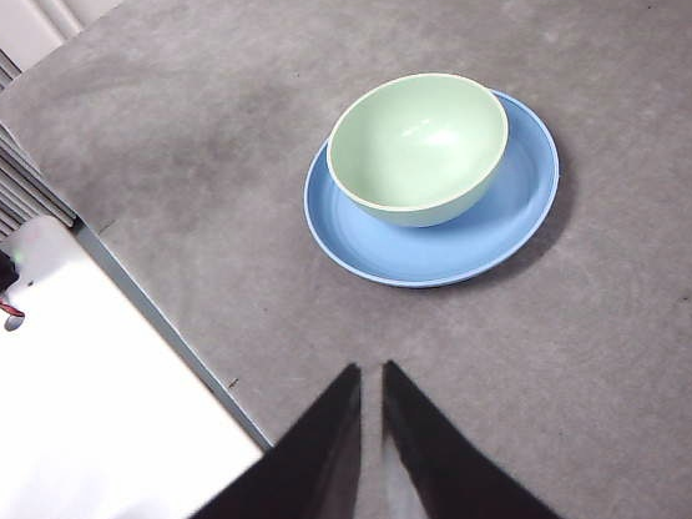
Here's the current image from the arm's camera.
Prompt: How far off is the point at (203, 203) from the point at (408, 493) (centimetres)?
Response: 45.8 cm

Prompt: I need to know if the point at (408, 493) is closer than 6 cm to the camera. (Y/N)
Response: N

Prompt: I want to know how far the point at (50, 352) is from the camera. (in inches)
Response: 18.5 in

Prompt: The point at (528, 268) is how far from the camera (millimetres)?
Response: 395 mm

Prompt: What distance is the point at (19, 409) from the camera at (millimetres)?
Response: 450 mm

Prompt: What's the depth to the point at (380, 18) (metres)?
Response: 0.588 m

